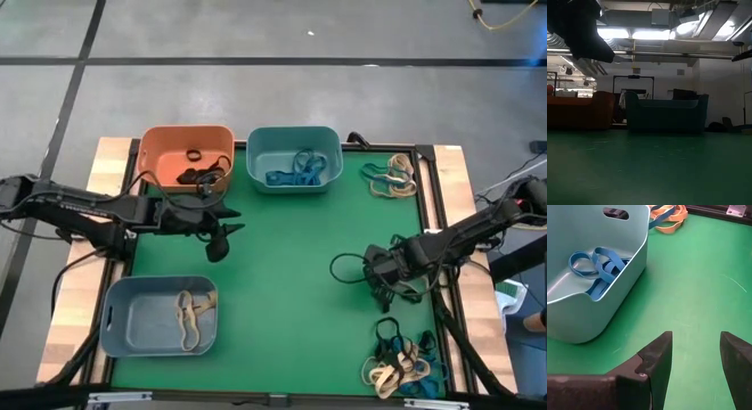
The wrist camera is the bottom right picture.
Q: Quick one: depth of the teal basket at (566, 267)?
A: 14.9in
Q: Estimate the sideways and vertical offset of the teal basket at (566, 267) from the gripper's line of sight.
A: Left: 9.4in and up: 0.3in
